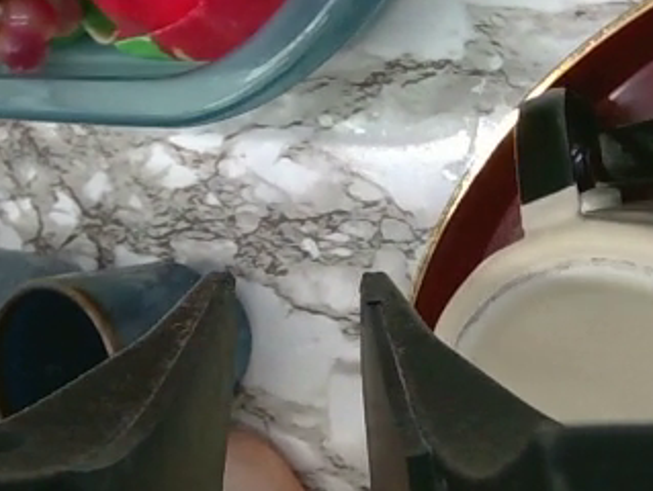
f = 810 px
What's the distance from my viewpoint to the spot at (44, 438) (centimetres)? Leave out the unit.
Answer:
8
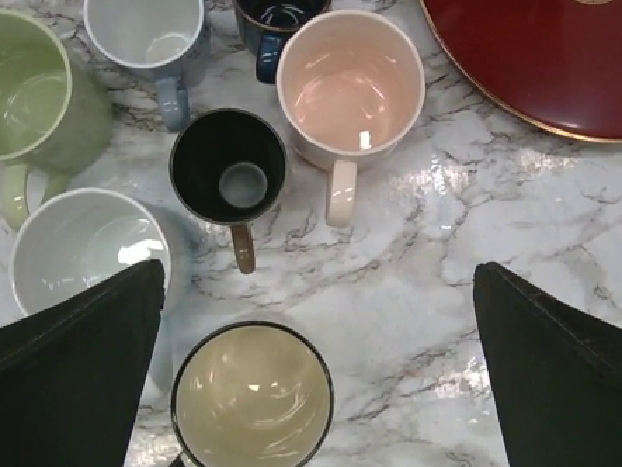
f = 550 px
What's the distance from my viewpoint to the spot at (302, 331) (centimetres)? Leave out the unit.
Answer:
40
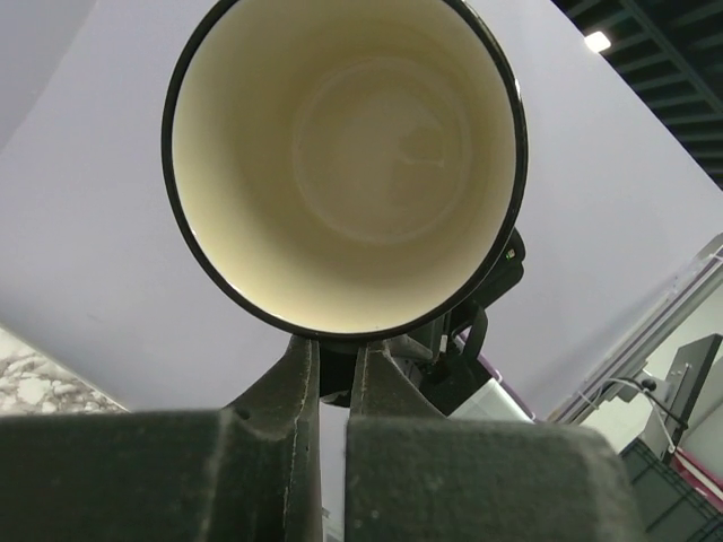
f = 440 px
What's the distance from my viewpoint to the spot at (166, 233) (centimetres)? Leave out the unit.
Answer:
74
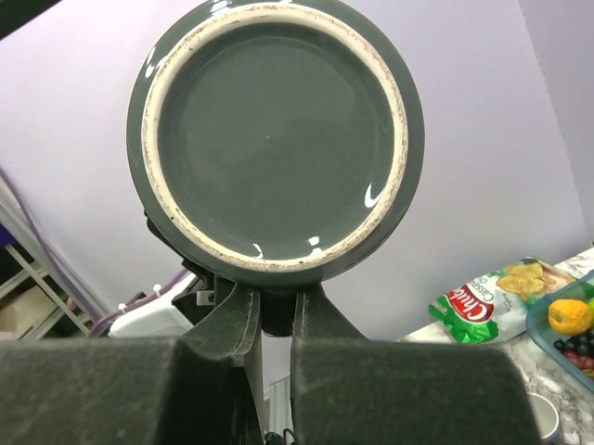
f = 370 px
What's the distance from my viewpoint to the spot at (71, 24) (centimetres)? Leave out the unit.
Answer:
63
